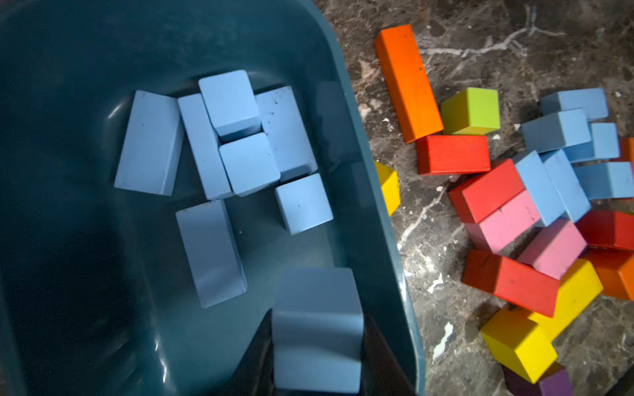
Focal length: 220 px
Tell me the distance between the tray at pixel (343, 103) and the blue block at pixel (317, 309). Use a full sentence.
The actual distance between the tray at pixel (343, 103) and the blue block at pixel (317, 309) is close to 94 mm.
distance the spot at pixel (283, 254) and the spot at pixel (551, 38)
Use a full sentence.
As the crow flies, the spot at pixel (283, 254) to the spot at pixel (551, 38) is 348 mm.
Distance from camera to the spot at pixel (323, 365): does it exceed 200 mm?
No
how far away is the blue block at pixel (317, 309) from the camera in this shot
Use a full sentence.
From the viewpoint of this photo, the blue block at pixel (317, 309) is 73 mm away.
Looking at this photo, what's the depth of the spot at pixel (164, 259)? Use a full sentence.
The scene depth at the spot at pixel (164, 259) is 150 mm.
